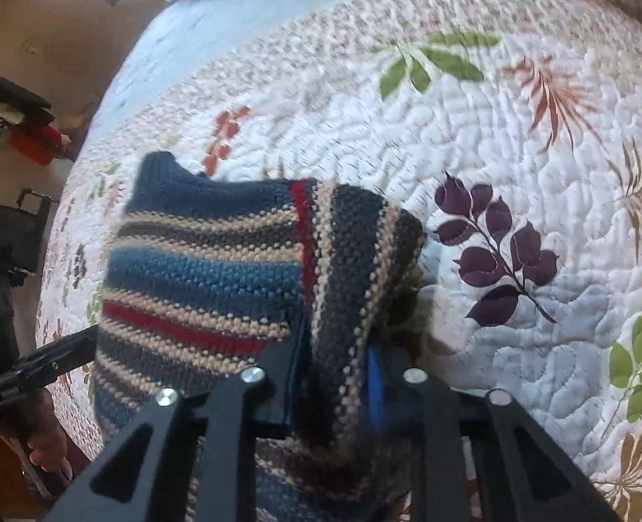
[request] Find the depth of point (305, 67).
[reply] Approx. 260 mm.
[request] Tell me the distance from the viewpoint to point (344, 243).
[reply] Approx. 112 mm.
[request] How far away from the viewer does point (146, 309) sit?
[reply] Approx. 139 mm.
[request] How big is the depth gap between point (317, 95) and point (567, 359)?
[reply] Approx. 135 mm.
[request] In the actual world, point (567, 359) is how far from point (344, 243)?
[reply] Approx. 140 mm.
[request] Of point (329, 84) and point (430, 297), which lies nearer to the camera?
[reply] Point (430, 297).
